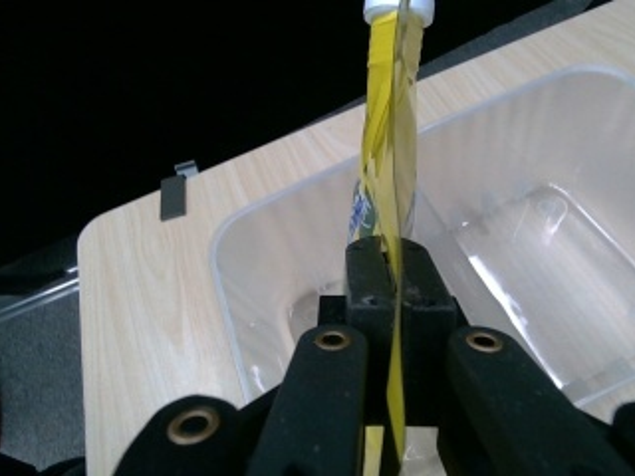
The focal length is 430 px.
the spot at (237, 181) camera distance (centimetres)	37
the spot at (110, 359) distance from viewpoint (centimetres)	30
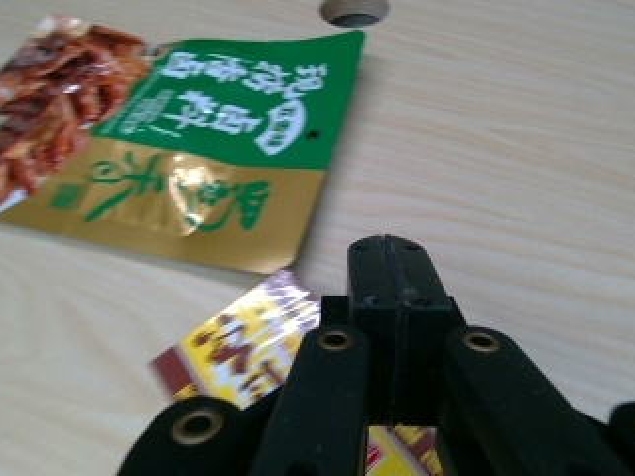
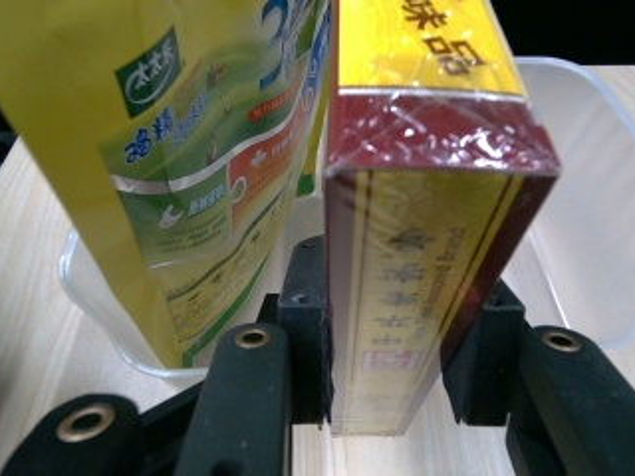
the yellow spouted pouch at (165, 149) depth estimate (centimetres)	10
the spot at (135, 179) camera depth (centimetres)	9
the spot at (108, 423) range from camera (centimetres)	6
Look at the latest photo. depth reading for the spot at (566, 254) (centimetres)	23
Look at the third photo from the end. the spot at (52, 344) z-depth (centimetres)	112
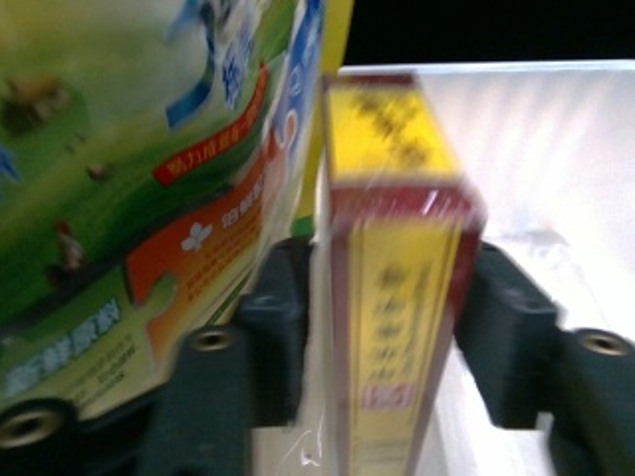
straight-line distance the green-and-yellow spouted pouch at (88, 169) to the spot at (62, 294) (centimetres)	2
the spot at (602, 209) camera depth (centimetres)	19
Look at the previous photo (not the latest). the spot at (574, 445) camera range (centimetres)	5
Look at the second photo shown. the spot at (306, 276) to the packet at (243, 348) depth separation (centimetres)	4
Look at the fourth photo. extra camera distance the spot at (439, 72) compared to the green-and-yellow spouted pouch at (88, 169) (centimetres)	11
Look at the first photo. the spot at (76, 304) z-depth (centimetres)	117
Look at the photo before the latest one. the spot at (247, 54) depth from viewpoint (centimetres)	11
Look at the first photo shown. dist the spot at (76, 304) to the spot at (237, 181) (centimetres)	101
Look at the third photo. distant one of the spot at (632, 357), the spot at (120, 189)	spot at (632, 357)
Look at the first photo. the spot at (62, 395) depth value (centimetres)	103
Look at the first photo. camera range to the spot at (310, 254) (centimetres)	27
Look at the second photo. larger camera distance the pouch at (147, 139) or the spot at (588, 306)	pouch at (147, 139)
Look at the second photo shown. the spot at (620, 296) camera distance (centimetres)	17
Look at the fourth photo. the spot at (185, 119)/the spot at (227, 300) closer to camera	spot at (185, 119)
